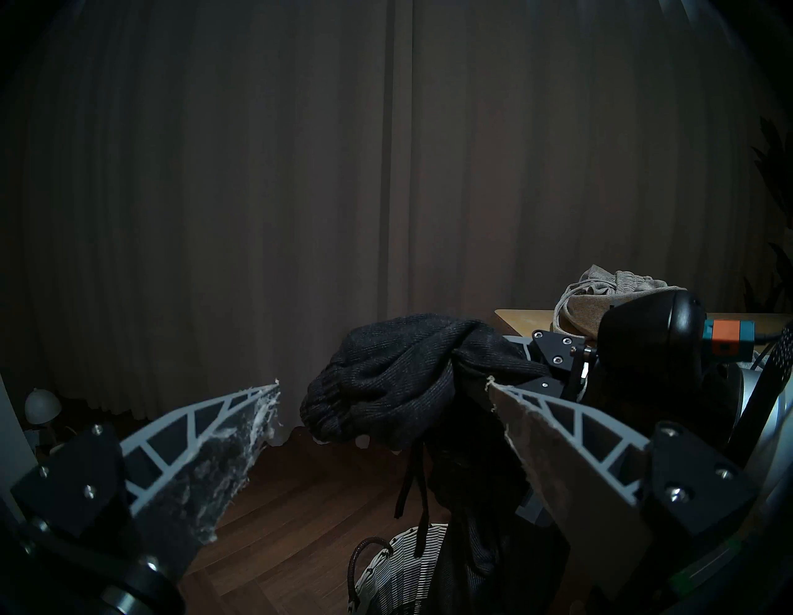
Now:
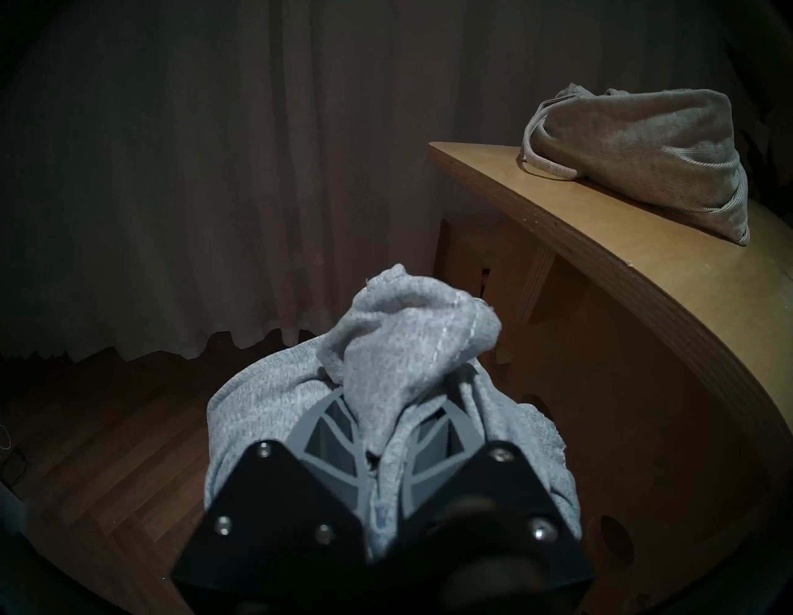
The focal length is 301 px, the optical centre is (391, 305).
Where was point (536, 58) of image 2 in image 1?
[580, 216]
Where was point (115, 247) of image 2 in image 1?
[238, 344]
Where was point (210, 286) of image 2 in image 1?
[305, 385]
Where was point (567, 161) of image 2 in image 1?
[579, 331]
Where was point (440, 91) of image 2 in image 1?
[502, 249]
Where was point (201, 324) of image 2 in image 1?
[290, 417]
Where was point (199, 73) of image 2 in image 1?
[327, 230]
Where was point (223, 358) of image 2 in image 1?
[302, 450]
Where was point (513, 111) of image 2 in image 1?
[562, 260]
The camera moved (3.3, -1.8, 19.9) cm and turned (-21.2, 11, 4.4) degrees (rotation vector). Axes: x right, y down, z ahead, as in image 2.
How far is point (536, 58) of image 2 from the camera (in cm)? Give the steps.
Same point in image 1: (580, 216)
Lens distortion: too large to triangulate
Depth by eye ≈ 76.9 cm
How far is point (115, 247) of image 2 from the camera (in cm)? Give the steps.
Same point in image 1: (238, 344)
Lens distortion: too large to triangulate
Depth by eye ≈ 75.7 cm
